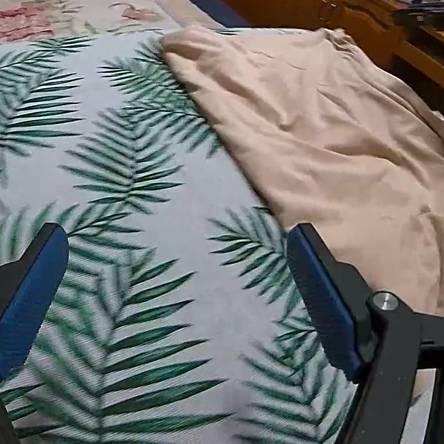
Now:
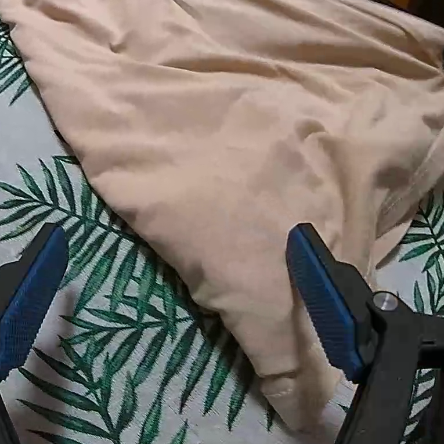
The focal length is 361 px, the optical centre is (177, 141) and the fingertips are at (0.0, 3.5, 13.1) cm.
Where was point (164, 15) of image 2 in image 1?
[318, 106]
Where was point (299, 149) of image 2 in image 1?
[420, 221]
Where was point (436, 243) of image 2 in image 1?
out of view
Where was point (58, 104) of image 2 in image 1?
[258, 166]
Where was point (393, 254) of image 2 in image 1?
out of view
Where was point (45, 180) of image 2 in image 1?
[250, 224]
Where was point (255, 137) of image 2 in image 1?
[393, 210]
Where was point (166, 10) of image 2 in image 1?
[318, 101]
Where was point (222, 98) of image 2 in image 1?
[370, 179]
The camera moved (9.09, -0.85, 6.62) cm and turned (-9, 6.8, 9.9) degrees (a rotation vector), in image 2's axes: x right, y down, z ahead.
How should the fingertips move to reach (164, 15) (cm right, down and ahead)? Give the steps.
In image 1: (318, 106)
Lens distortion: too large to triangulate
Depth by eye ≈ 22.6 cm
Right of the camera ≈ -0.9 cm
Down from the camera ≈ -8.3 cm
From the fingertips = (right, down, depth) - fingertips = (-0.9, -8.3, 22.6) - (0.0, 3.5, 13.1) = (-0.9, -11.8, 9.5) cm
Is that point where the fingertips would close? no
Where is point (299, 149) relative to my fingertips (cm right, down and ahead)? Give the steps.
In image 1: (420, 221)
Lens distortion: too large to triangulate
Depth by eye ≈ 14.8 cm
Right of the camera ≈ 5.2 cm
Down from the camera ≈ 0.3 cm
From the fingertips = (right, down, depth) - fingertips = (5.2, 0.3, 14.8) - (0.0, 3.5, 13.1) = (5.2, -3.2, 1.7) cm
Is that point where the fingertips would close? no
